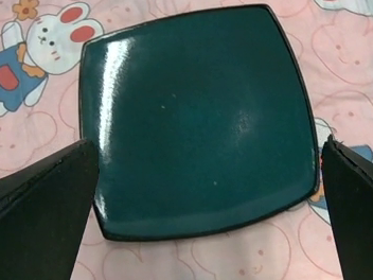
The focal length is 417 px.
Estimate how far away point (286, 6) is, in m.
0.382
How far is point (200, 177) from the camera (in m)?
0.324
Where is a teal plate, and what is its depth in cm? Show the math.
Position in the image: (196, 119)
Opposite edges: (176, 15), (217, 232)
Size in pixels = √((217 - 176)² + (232 - 15)²) = 221 px
True size ≈ 18.6 cm
Distance from the camera = focal length × true size / size in pixels = 417 × 18.6 / 221 = 35.1 cm
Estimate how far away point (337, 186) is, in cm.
13.2
